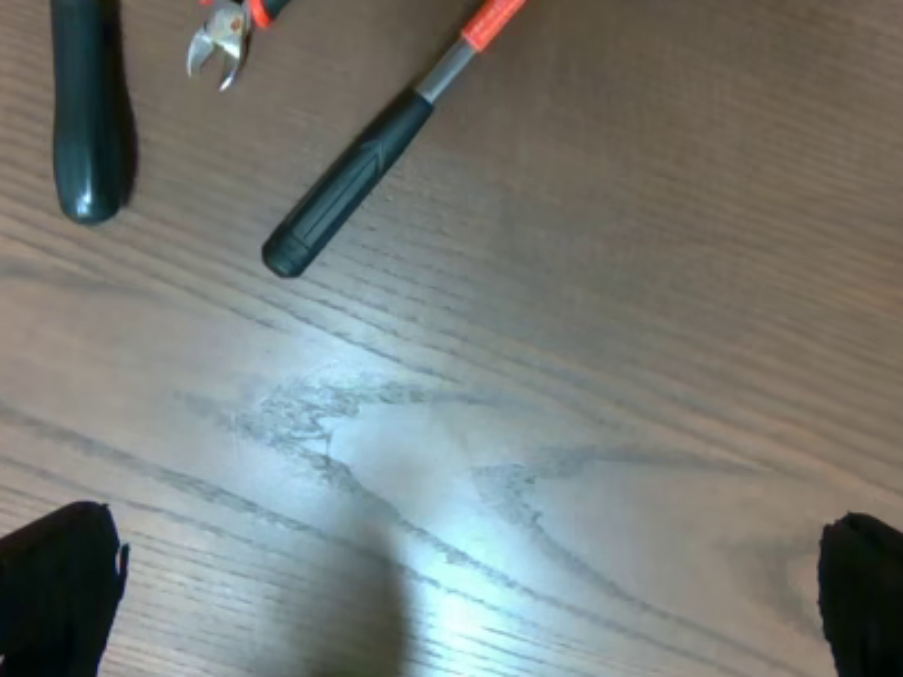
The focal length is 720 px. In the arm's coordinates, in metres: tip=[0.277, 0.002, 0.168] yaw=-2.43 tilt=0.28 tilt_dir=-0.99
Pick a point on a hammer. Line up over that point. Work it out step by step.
Hammer: pixel (302, 236)
Going straight down, the gripper lands at: (453, 298)
Gap right in the picture ≈ -0.054 m
Gap up in the picture ≈ 0.024 m
Picture right, in the arm's axes = (cos(yaw), sin(yaw)) = (cos(-2.43), sin(-2.43)) = (-0.757, -0.653)
Picture up, in the arm's axes = (-sin(yaw), cos(yaw)) = (0.653, -0.757)
Move = gap right × picture right + gap up × picture up = -0.054 × (-0.757, -0.653) + 0.024 × (0.653, -0.757) = (0.057, 0.017) m
New position = tip + move = (0.277, 0.002) + (0.057, 0.017) = (0.334, 0.019) m
Length of the move = √(0.057² + 0.017²) = 0.059 m
Lined up before the move (within 0.02 m)? 0.059 ≥ 0.02, so no
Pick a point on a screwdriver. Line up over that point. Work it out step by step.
Screwdriver: pixel (92, 152)
Going straight down, the gripper lands at: (453, 298)
Gap right in the picture ≈ -0.122 m
Gap up in the picture ≈ 0.053 m
Picture right, in the arm's axes = (cos(yaw), sin(yaw)) = (cos(-2.43), sin(-2.43)) = (-0.757, -0.653)
Picture up, in the arm's axes = (-sin(yaw), cos(yaw)) = (0.653, -0.757)
Move = gap right × picture right + gap up × picture up = -0.122 × (-0.757, -0.653) + 0.053 × (0.653, -0.757) = (0.127, 0.040) m
New position = tip + move = (0.277, 0.002) + (0.127, 0.040) = (0.404, 0.042) m
Length of the move = √(0.127² + 0.040²) = 0.133 m
Lined up before the move (within 0.02 m)? 0.133 ≥ 0.02, so no
